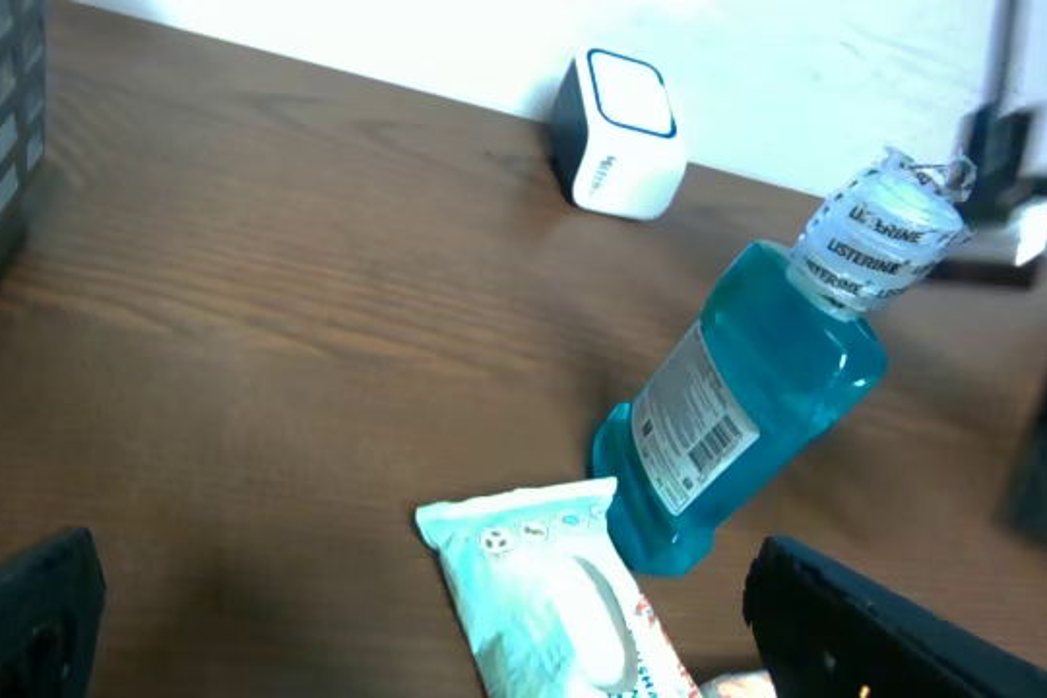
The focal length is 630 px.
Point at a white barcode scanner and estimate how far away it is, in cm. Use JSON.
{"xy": [615, 132], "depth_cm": 45.6}
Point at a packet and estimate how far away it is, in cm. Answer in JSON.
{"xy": [567, 638], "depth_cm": 20.4}
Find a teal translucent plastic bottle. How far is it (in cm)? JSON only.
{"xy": [795, 357], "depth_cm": 20.5}
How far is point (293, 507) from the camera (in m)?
0.245
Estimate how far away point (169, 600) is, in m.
0.208
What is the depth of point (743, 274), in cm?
22.4
